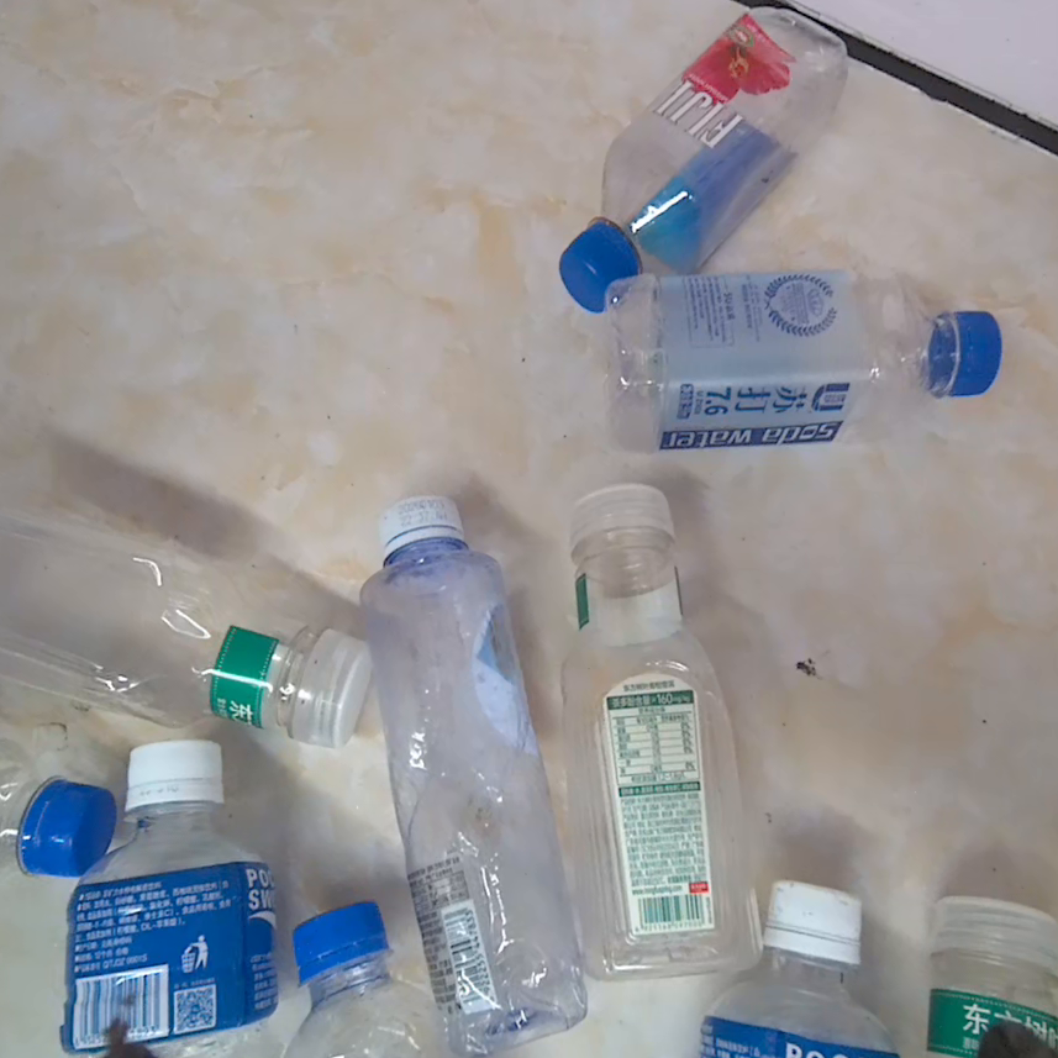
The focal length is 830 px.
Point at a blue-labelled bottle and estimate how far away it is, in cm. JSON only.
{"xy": [705, 153], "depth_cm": 35.2}
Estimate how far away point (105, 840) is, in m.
0.294
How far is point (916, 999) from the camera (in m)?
0.303
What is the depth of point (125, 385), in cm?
37.9
